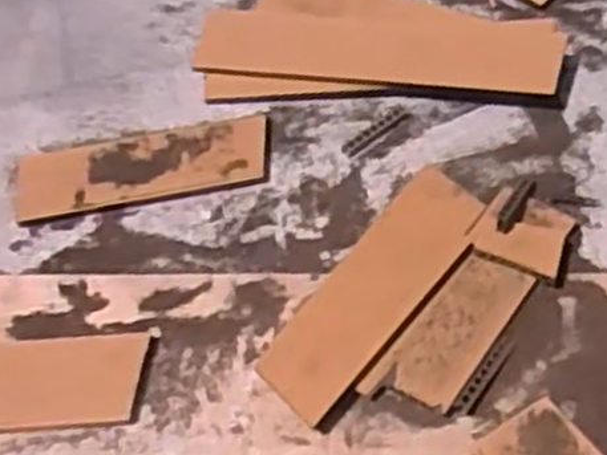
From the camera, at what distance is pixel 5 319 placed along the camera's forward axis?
69.32 inches

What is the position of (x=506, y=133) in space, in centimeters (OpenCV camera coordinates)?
(38.7, -17.9, 183.2)

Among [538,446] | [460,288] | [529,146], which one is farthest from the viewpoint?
[529,146]

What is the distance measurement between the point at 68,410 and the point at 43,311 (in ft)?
0.638

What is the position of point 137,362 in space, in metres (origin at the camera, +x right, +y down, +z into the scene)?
(-0.258, 0.213, 1.669)

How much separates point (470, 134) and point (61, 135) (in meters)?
0.778

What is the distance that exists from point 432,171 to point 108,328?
62.0cm

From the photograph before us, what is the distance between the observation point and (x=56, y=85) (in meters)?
2.019

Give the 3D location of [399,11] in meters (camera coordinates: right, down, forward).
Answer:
(0.194, -0.445, 1.976)

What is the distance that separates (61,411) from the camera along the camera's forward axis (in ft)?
5.423

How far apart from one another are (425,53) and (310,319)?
58.2cm

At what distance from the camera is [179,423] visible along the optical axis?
162.1 centimetres

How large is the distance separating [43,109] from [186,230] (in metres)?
0.401

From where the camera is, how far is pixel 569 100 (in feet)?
5.993

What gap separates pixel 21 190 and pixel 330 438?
744 millimetres

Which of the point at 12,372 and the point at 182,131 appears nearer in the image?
the point at 12,372

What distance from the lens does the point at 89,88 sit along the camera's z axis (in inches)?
78.84

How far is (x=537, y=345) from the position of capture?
1581 mm

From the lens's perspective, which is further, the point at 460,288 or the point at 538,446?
the point at 460,288

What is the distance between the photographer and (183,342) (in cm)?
169.8

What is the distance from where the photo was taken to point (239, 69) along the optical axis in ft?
6.428

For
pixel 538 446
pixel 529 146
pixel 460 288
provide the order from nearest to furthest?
1. pixel 538 446
2. pixel 460 288
3. pixel 529 146

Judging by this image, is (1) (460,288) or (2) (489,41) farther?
(2) (489,41)
